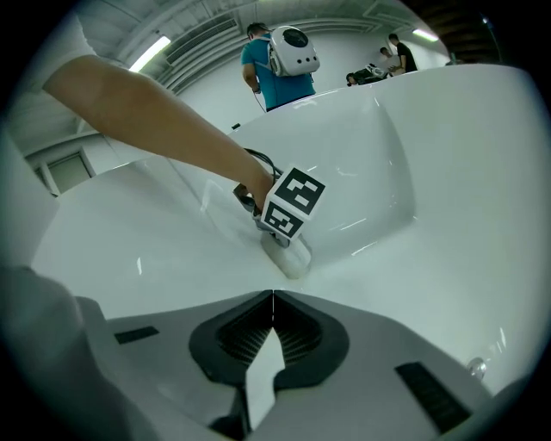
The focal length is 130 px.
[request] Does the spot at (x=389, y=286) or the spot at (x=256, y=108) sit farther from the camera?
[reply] spot at (x=256, y=108)
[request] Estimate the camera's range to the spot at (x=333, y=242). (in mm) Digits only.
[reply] 393
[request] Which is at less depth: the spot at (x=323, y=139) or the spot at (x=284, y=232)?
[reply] spot at (x=284, y=232)
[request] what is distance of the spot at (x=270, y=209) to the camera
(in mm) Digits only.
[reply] 172
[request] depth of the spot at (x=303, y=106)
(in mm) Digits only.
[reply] 308
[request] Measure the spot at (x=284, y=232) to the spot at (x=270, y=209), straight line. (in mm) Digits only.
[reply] 43
